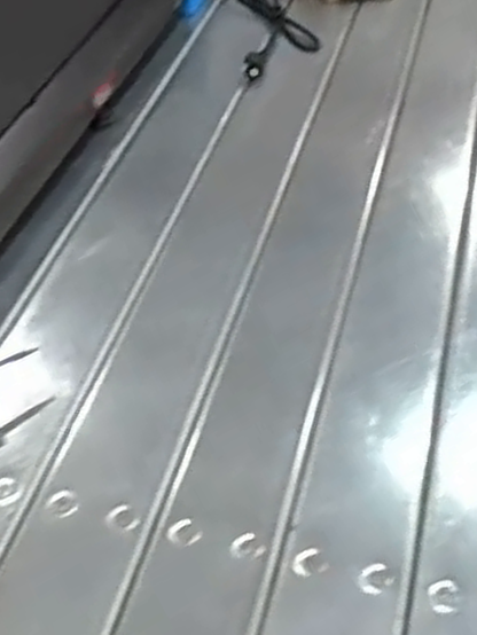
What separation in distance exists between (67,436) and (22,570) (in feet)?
0.388

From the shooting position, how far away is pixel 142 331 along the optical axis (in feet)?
2.895

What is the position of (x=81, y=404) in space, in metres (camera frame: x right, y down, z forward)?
(-0.136, 0.075, 0.807)

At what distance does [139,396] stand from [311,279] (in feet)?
0.760

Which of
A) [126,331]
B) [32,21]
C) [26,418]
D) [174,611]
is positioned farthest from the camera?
[32,21]

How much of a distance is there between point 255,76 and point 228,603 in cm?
78.4

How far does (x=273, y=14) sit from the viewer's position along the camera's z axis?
1363mm

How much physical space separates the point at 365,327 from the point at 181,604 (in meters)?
0.326

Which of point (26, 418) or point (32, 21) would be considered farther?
point (32, 21)

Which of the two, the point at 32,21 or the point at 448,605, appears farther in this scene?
the point at 32,21

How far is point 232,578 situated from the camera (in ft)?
2.231

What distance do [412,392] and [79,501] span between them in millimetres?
306

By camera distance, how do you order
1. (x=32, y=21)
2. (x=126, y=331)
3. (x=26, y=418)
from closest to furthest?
1. (x=26, y=418)
2. (x=126, y=331)
3. (x=32, y=21)

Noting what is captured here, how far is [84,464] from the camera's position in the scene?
76.3 centimetres

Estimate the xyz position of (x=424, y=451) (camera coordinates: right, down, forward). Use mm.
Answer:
(160, 114, 787)

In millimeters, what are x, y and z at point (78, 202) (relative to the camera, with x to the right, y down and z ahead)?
(-183, -132, 1055)

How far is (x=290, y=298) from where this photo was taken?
36.62 inches

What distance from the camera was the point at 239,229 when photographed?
1.016 metres

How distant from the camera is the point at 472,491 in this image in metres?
0.751

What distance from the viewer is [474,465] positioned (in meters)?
0.766

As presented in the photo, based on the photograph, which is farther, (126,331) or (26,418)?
(126,331)

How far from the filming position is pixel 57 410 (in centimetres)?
80.0

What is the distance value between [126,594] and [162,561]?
1.41 inches
